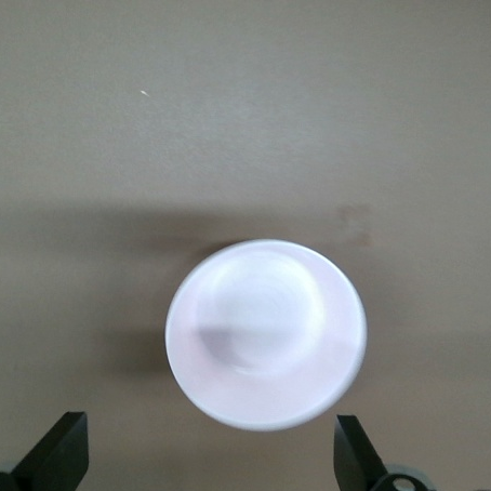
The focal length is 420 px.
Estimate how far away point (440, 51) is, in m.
0.277
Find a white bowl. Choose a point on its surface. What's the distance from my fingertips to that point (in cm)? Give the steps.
Where the fingertips would meet: at (212, 422), depth ≈ 16.4 cm
White bowl: at (265, 321), depth ≈ 30.0 cm
Forward = object depth - fingertip depth = 30.0 - 16.4 = 13.6 cm
Right of the fingertips ≈ 2.9 cm
Down from the fingertips ≈ -2.1 cm
Distance = sqrt(forward^2 + right^2 + down^2) = sqrt(13.6^2 + 2.9^2 + (-2.1)^2) = 14.1 cm
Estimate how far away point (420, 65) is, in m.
0.277
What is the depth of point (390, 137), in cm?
28.5
